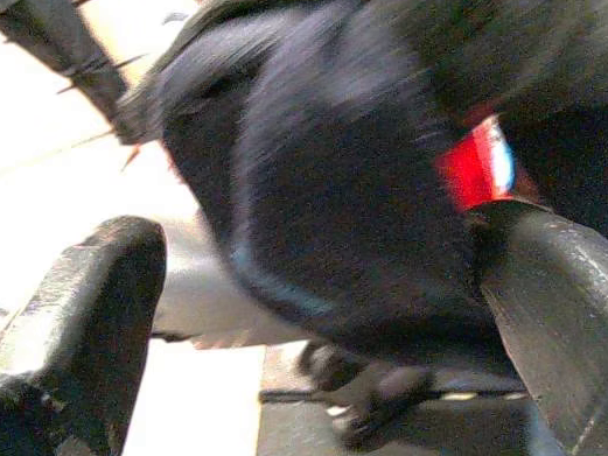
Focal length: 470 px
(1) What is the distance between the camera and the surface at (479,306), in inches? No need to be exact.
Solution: 4 in.
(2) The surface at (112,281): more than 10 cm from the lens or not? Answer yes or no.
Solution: No.
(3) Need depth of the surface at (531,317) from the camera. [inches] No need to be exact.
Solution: 3 in.
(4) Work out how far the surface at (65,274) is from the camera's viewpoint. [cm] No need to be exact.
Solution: 7 cm.
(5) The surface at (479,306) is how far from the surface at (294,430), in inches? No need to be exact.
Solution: 33 in.
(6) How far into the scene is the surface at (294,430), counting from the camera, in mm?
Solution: 861 mm.
